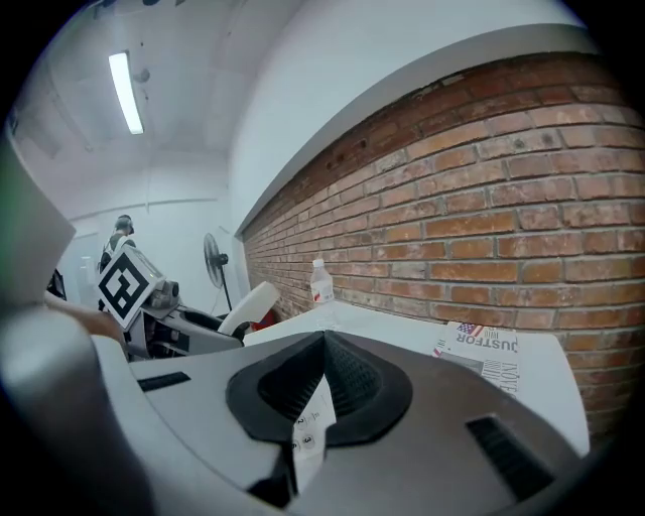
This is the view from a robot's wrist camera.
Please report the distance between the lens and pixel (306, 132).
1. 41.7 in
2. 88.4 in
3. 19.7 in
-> 3
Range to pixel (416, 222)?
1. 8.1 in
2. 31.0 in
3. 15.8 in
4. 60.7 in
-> 3
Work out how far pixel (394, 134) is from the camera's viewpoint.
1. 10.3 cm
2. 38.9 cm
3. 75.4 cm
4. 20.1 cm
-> 2
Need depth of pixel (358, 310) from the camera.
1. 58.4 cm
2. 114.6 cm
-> 1
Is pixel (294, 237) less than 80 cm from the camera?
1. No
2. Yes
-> 1
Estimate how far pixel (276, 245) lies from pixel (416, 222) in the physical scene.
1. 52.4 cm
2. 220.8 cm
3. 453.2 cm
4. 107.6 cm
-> 4
